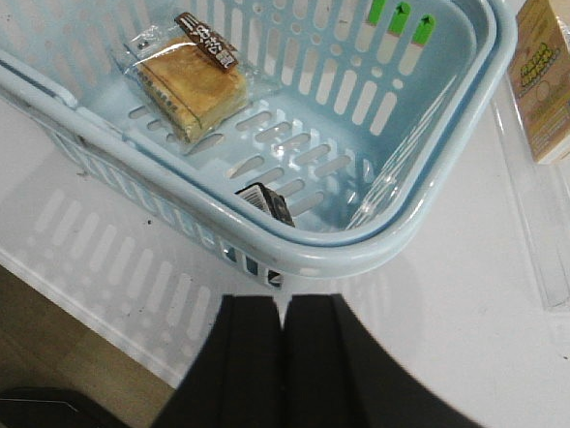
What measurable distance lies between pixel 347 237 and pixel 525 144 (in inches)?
13.54

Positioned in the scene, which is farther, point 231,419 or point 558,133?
point 558,133

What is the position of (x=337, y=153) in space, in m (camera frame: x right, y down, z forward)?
(0.049, -0.057, 0.447)

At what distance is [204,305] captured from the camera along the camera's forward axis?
0.383 m

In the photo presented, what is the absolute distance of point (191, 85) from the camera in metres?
0.407

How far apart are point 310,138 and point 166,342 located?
8.70 inches

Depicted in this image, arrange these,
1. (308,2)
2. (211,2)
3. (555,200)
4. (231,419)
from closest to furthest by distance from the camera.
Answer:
(231,419)
(308,2)
(211,2)
(555,200)

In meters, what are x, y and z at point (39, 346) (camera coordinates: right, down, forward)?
(-0.552, 0.296, 1.073)

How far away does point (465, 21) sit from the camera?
0.303 m

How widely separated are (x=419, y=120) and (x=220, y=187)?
0.196 metres

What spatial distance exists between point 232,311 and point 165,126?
367 mm

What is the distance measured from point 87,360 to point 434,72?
100.7 centimetres

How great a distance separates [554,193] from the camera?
458 millimetres

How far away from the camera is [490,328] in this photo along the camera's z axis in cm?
39.9

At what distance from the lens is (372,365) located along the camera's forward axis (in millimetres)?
83

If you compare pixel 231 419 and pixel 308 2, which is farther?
pixel 308 2

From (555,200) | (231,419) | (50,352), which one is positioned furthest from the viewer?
(50,352)

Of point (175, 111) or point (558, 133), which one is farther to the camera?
point (558, 133)

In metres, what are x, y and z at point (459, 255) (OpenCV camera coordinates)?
(0.152, 0.036, 0.423)

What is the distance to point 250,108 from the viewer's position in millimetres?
459

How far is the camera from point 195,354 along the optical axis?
1.206 feet

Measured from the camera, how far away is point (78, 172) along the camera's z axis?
41.9cm

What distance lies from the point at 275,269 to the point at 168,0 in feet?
1.077
